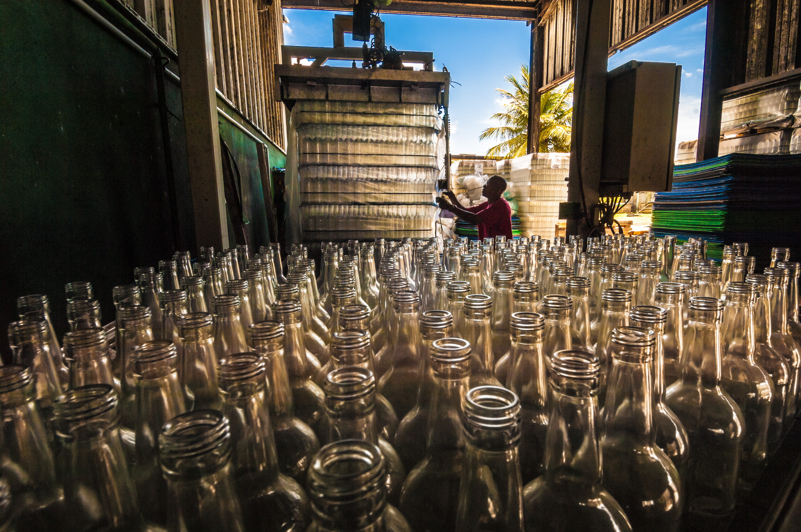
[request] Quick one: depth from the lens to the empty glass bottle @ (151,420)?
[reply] Approximately 45 cm.
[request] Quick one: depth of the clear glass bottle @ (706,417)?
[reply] Approximately 54 cm.
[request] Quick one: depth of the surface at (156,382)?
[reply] Approximately 44 cm.
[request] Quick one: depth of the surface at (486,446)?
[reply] Approximately 37 cm.
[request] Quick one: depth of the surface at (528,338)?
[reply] Approximately 48 cm.
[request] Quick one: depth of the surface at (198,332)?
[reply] Approximately 51 cm.
